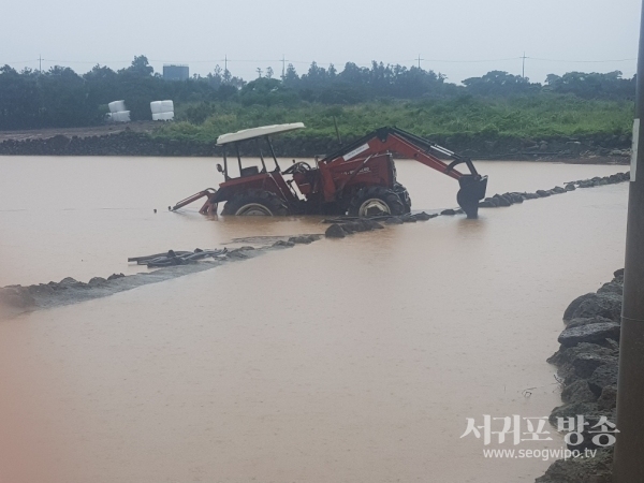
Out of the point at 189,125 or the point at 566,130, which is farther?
the point at 189,125

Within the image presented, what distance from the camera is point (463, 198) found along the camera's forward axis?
1884 centimetres

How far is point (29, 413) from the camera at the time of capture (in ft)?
21.3

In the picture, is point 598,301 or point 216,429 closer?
point 216,429

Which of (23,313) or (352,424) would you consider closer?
(352,424)

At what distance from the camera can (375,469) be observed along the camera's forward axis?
5.47 meters

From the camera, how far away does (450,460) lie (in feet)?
18.5

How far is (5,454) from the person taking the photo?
573 cm

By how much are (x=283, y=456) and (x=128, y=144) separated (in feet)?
160

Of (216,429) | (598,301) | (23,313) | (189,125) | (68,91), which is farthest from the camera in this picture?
(68,91)

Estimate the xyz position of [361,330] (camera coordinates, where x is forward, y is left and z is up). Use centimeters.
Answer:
(903, -37, -83)

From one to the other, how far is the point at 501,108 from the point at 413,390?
45.4 m

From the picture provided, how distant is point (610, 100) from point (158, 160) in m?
27.5

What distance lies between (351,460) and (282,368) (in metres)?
2.03

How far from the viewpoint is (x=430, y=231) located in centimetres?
1698

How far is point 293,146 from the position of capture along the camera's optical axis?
45.0 metres

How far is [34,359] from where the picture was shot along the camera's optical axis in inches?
313

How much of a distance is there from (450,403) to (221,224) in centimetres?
1236

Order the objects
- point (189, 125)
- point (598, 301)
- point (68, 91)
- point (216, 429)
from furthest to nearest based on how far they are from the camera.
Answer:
point (68, 91), point (189, 125), point (598, 301), point (216, 429)

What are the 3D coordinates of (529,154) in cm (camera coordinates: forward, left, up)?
(3984, -854, 360)

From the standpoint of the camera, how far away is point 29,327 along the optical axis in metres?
9.09

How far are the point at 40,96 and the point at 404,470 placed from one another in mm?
61690

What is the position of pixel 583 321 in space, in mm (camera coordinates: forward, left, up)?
(7801, -2105, -644)
